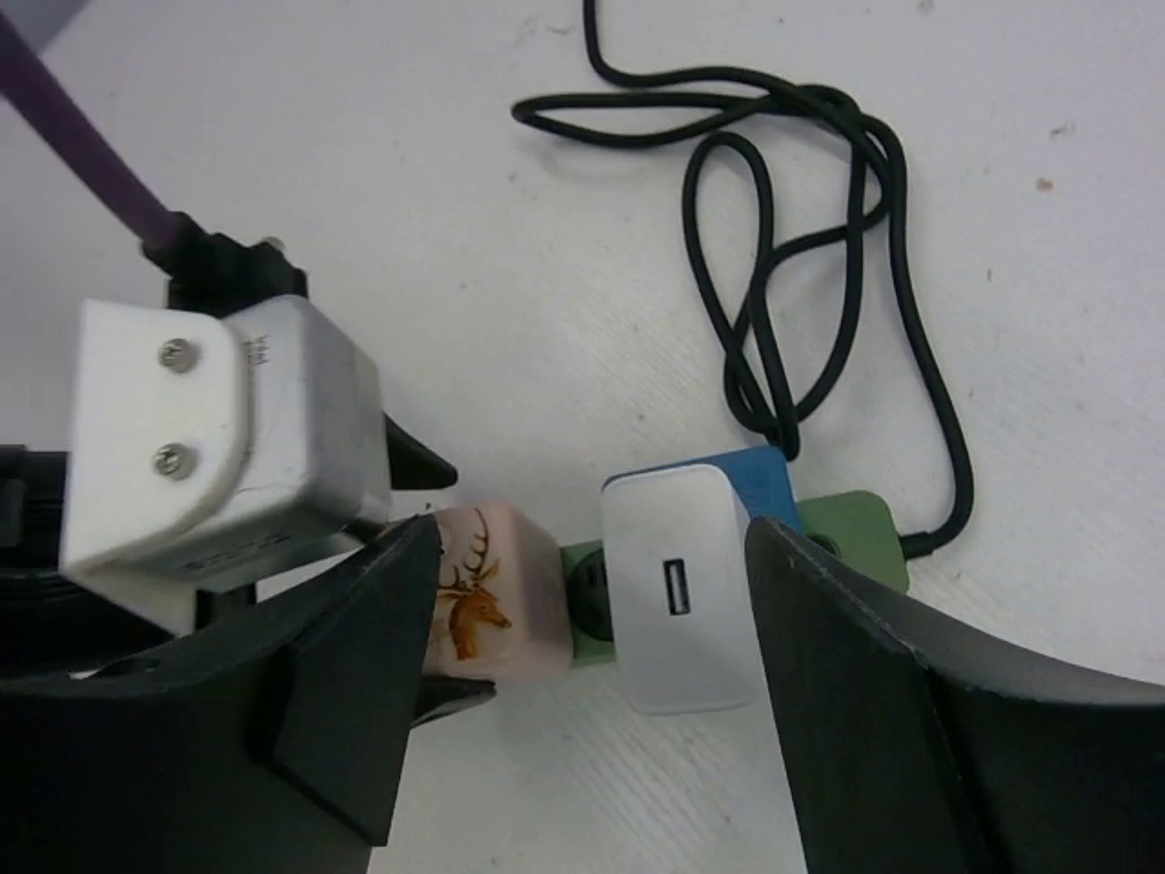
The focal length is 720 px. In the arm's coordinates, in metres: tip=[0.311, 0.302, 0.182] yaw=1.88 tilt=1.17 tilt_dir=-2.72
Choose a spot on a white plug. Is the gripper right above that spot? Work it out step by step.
White plug: pixel (674, 519)
Spot straight below the gripper: (617, 550)
Error right in the picture ≈ 0.014 m
Error up in the picture ≈ 0.006 m
Picture right, in the arm's axes = (cos(yaw), sin(yaw)) = (cos(1.88), sin(1.88)) = (-0.304, 0.953)
Picture up, in the arm's axes = (-sin(yaw), cos(yaw)) = (-0.953, -0.304)
Move = error right × picture right + error up × picture up = 0.014 × (-0.304, 0.953) + 0.006 × (-0.953, -0.304) = (-0.010, 0.012) m
Goal = tip + move = (0.311, 0.302) + (-0.010, 0.012) = (0.301, 0.314) m
Distance to move = √((-0.010)² + 0.012²) = 0.016 m
Lined up (within 0.02 m)? 0.016 < 0.02, so yes
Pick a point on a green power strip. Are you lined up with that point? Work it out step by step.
Green power strip: pixel (850, 523)
Spot straight below the gripper: (617, 550)
Error right in the picture ≈ 0.064 m
Error up in the picture ≈ 0.023 m
Picture right, in the arm's axes = (cos(yaw), sin(yaw)) = (cos(1.88), sin(1.88)) = (-0.304, 0.953)
Picture up, in the arm's axes = (-sin(yaw), cos(yaw)) = (-0.953, -0.304)
Move = error right × picture right + error up × picture up = 0.064 × (-0.304, 0.953) + 0.023 × (-0.953, -0.304) = (-0.041, 0.054) m
Goal = tip + move = (0.311, 0.302) + (-0.041, 0.054) = (0.270, 0.356) m
Distance to move = √((-0.041)² + 0.054²) = 0.068 m
Lined up (within 0.02 m)? 0.068 ≥ 0.02, so no
